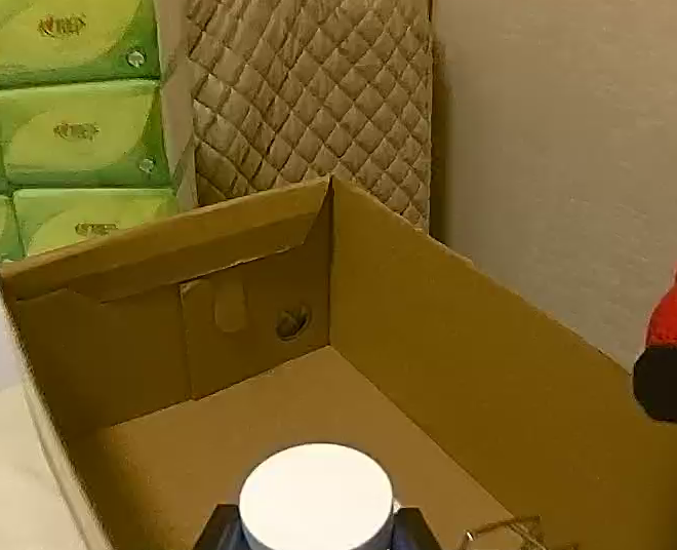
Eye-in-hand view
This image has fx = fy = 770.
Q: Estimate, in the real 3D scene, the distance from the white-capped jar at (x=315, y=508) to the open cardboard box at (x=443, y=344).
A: about 11.4 inches
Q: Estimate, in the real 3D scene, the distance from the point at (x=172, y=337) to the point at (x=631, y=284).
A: about 23.4 inches
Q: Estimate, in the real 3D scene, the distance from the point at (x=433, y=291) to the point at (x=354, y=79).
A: about 19.2 inches
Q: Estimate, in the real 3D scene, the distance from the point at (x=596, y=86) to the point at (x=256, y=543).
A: about 30.9 inches
